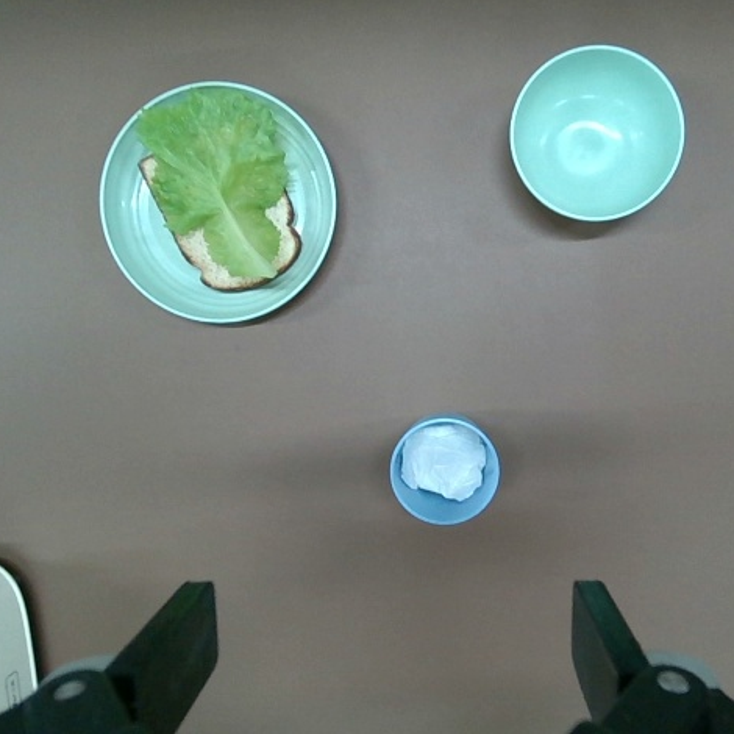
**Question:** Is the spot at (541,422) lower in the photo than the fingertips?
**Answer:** no

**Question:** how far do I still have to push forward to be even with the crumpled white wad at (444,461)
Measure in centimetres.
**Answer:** 32.0

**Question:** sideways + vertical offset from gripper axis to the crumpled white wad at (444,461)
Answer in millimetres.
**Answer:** 18 right and 43 down

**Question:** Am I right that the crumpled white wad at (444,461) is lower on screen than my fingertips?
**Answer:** no

